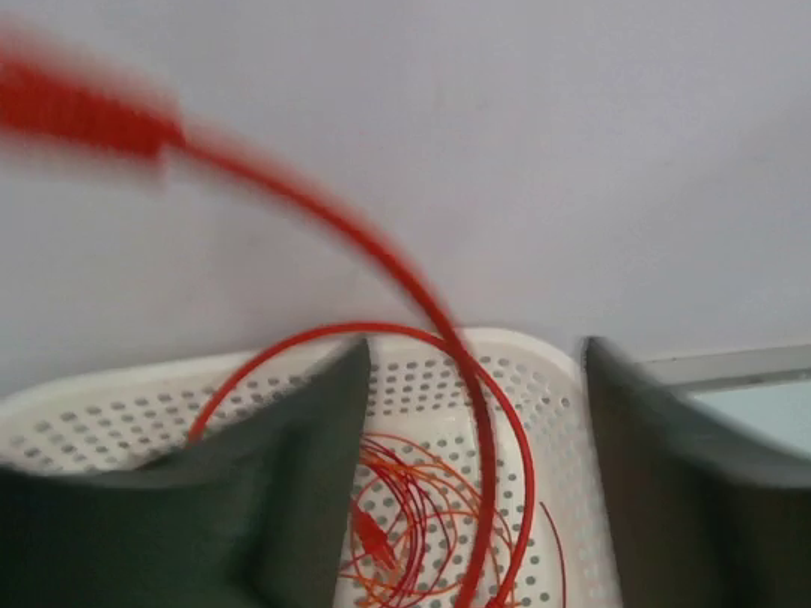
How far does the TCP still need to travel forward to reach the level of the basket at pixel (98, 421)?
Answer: I'd say 0.061 m.
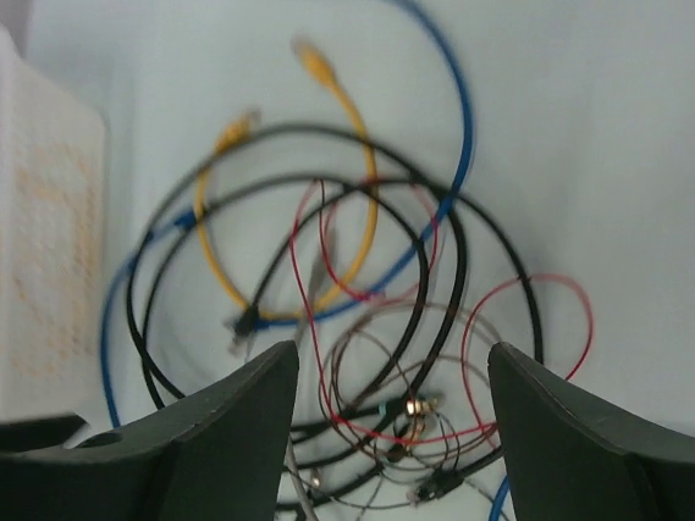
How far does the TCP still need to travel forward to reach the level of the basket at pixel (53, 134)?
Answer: I'd say 0.271 m.
